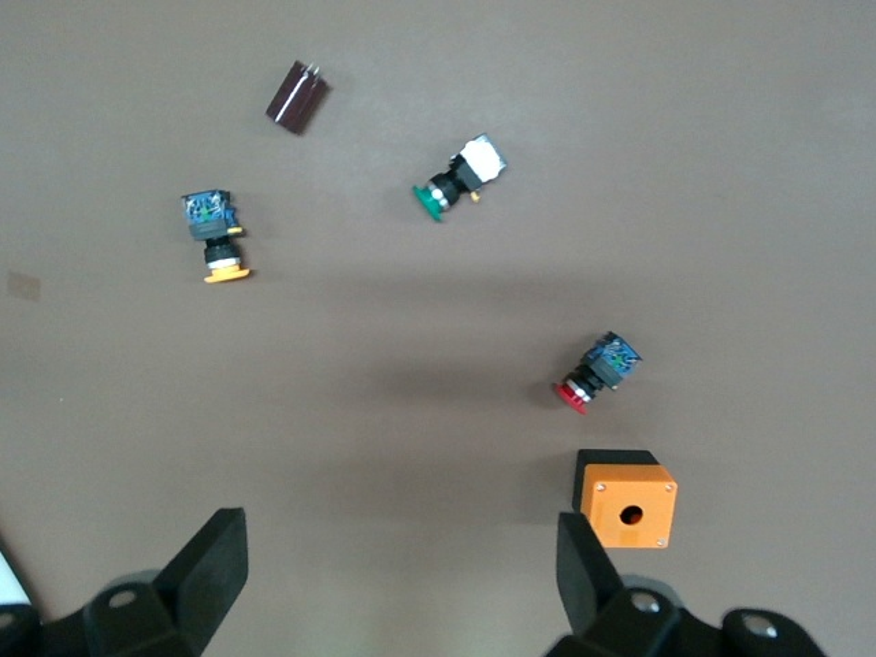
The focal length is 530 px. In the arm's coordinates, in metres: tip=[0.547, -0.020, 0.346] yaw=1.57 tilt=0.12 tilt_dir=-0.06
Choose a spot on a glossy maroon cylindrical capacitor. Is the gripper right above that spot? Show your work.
Glossy maroon cylindrical capacitor: at (296, 101)
Spot straight below the gripper: (428, 309)
Offset right in the picture ~ -0.104 m
Offset up in the picture ~ 0.181 m
Picture right, in the arm's axes = (cos(yaw), sin(yaw)) = (cos(1.57), sin(1.57)) = (0.001, 1.000)
Picture up, in the arm's axes = (-sin(yaw), cos(yaw)) = (-1.000, 0.001)
Move = offset right * picture right + offset up * picture up = -0.104 * (0.001, 1.000) + 0.181 * (-1.000, 0.001) = (-0.181, -0.104) m
Goal = tip + move = (0.547, -0.020) + (-0.181, -0.104) = (0.366, -0.124) m
Distance to move = sqrt((-0.181)**2 + (-0.104)**2) = 0.209 m
Lined up (within 0.02 m)? 0.209 >= 0.02, so no
